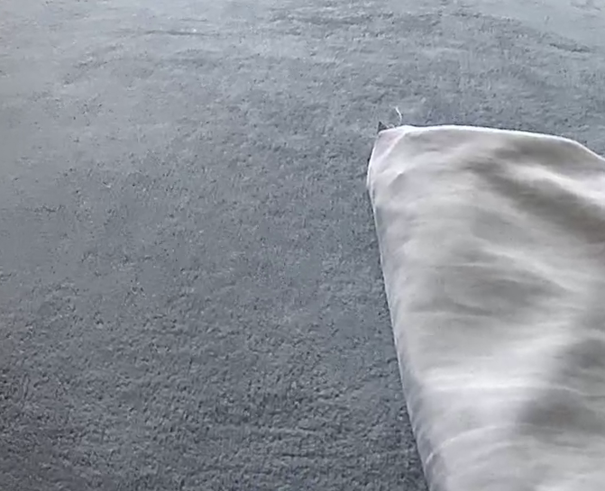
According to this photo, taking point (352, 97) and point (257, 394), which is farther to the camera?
point (352, 97)

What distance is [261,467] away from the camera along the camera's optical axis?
0.760ft

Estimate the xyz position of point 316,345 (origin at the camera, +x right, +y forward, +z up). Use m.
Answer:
(0.006, 0.279, -0.041)

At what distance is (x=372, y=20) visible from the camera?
23.42 inches

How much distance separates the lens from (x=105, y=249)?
32.7cm

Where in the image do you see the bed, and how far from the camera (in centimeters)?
(99, 197), 36.1 centimeters

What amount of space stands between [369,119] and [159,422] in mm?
263

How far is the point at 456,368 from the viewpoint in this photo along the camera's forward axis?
0.767ft

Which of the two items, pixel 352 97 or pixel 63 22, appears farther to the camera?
pixel 63 22

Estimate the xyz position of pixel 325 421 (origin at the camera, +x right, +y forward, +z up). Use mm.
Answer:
(8, 248, -66)

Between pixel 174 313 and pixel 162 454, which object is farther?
pixel 174 313

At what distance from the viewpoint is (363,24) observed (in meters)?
0.584

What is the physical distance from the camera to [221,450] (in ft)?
0.774

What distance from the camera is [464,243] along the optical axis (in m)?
0.283

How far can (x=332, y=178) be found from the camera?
37.9 centimetres

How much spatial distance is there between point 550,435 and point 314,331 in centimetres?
11.2

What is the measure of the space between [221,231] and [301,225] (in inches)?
1.61

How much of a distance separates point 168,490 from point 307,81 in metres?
0.332
